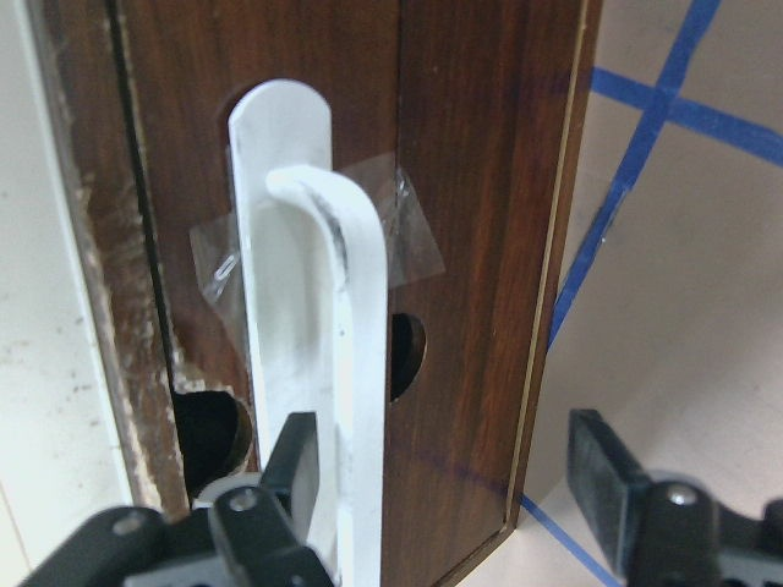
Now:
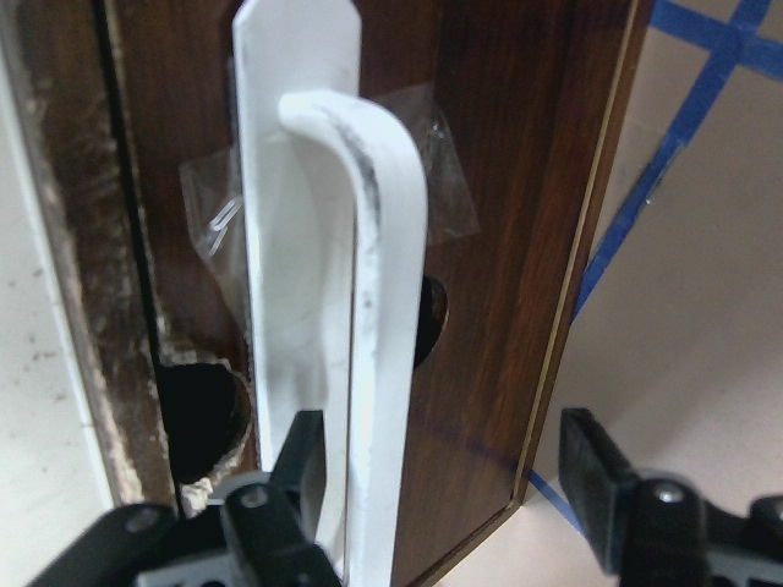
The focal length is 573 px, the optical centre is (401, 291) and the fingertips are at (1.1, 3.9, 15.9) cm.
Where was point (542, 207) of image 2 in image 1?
[507, 248]
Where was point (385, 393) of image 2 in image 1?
[363, 409]
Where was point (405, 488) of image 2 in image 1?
[397, 507]
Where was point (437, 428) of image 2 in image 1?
[424, 452]
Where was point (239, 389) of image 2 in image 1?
[241, 413]
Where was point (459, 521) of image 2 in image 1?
[454, 543]
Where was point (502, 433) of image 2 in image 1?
[488, 457]
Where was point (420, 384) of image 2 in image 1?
[404, 411]
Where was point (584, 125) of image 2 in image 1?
[539, 176]
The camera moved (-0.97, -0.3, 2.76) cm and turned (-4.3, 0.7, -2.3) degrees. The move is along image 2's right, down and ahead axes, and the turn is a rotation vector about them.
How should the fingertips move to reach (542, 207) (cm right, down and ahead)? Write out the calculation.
Same point in image 1: (507, 248)
Lens distortion: small
With the camera's turn undone = (507, 248) rotated by (4.3, -0.7, 2.3) degrees = (503, 209)
Shift in x = 503 - 542 = -39 px
Pixels from centre = 503 - 401 = 102 px
Depth = (focal length * move right - pixels from centre * move ahead) / shift = (573 * (-0.97) - 102 * 2.76) / (-39) = (-555.81 - 281.52) / (-39) = -837.33 / (-39) = 21.5 cm
Right of the camera = (x - centre x) * depth / focal length = (542 - 401) * 21.5 / 573 = 5.3 cm
Down from the camera = (y - centre y) * depth / focal length = (207 - 291) * 21.5 / 573 = -3.2 cm
From the fingertips = (right, down, depth) - fingertips = (5.3, -3.2, 21.5) - (1.1, 3.9, 15.9) = (4.2, -7.1, 5.6) cm
Between the fingers? no
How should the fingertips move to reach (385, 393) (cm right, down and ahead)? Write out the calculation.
Same point in image 1: (363, 409)
Lens distortion: small
With the camera's turn undone = (363, 409) rotated by (4.3, -0.7, 2.3) degrees = (353, 363)
Shift in x = 353 - 385 = -32 px
Pixels from centre = 353 - 401 = -48 px
Depth = (focal length * move right - pixels from centre * move ahead) / shift = (573 * (-0.97) - (-48) * 2.76) / (-32) = (-555.81 - (-132.48)) / (-32) = -423.33 / (-32) = 13.2 cm
Right of the camera = (x - centre x) * depth / focal length = (385 - 401) * 13.2 / 573 = -0.4 cm
Down from the camera = (y - centre y) * depth / focal length = (393 - 291) * 13.2 / 573 = 2.3 cm
From the fingertips = (right, down, depth) - fingertips = (-0.4, 2.3, 13.2) - (1.1, 3.9, 15.9) = (-1.5, -1.6, -2.7) cm
Between the fingers? no
